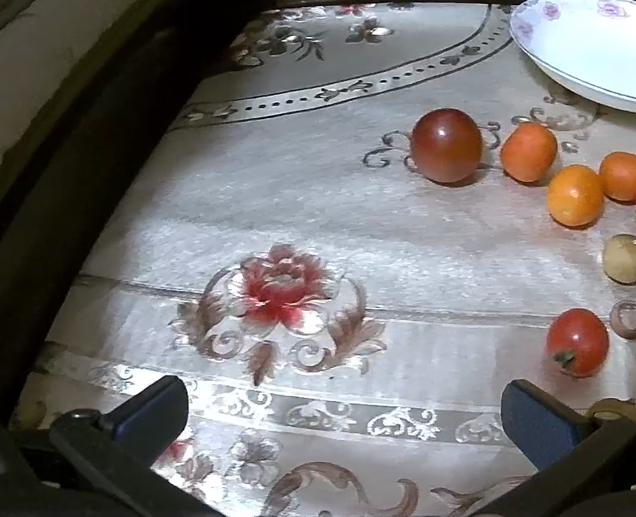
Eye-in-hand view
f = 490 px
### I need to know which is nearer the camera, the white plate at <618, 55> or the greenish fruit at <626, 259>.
greenish fruit

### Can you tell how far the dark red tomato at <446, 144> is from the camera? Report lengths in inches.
9.6

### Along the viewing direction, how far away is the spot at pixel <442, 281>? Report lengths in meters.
0.226

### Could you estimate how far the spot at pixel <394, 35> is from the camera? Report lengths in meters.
0.383

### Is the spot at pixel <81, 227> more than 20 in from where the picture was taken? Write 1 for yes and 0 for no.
0

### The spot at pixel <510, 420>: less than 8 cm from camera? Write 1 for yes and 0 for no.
0

